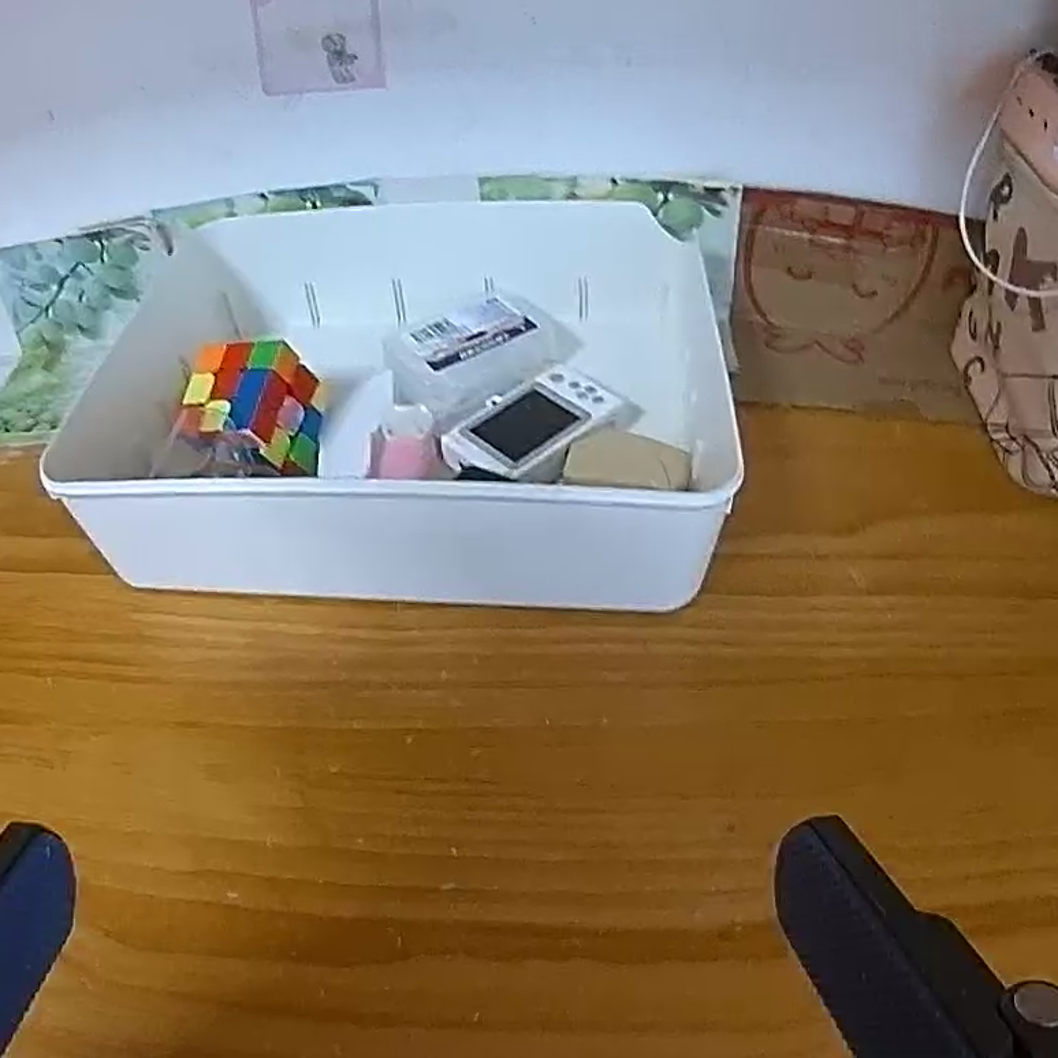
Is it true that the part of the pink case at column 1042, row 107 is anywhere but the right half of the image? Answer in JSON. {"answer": "no"}
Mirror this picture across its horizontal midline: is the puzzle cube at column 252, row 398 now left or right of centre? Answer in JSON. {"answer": "left"}
